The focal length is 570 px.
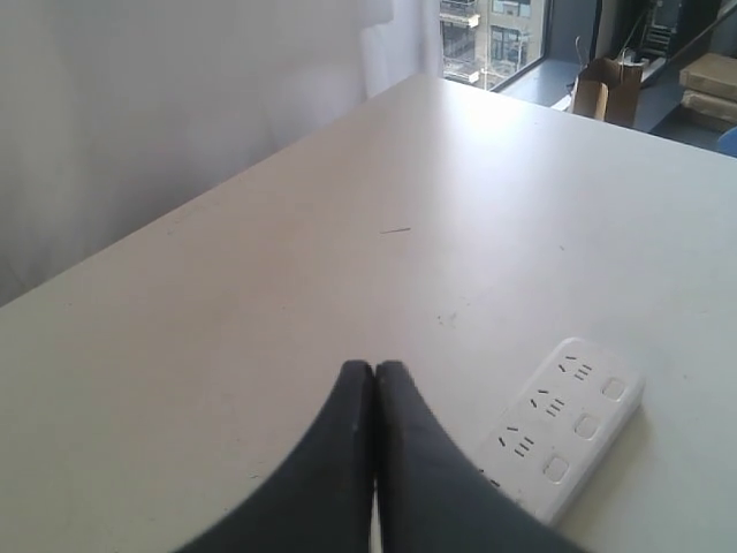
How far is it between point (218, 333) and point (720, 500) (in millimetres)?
439

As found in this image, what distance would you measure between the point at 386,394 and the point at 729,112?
2.437 meters

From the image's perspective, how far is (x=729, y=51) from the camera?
7.663ft

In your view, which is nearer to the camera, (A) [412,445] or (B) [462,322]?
(A) [412,445]

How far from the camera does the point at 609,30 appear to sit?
6.793 feet

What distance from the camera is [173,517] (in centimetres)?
42.8

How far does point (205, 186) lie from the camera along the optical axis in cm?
83.2

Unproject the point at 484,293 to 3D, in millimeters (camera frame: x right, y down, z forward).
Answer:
(119, 43, 571)

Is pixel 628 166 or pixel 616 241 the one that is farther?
pixel 628 166

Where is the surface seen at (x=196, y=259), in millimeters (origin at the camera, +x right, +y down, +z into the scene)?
(-202, 10, 673)

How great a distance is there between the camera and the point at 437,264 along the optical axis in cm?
61.4

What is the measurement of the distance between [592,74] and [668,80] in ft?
2.128

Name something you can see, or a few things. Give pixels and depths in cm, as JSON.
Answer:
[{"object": "power strip", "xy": [568, 424], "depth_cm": 41.7}]

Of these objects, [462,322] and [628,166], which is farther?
[628,166]

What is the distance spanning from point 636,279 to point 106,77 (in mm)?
623

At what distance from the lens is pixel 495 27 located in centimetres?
248.2

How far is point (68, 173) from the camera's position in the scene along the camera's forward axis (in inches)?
27.02

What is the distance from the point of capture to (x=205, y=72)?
75.7 cm
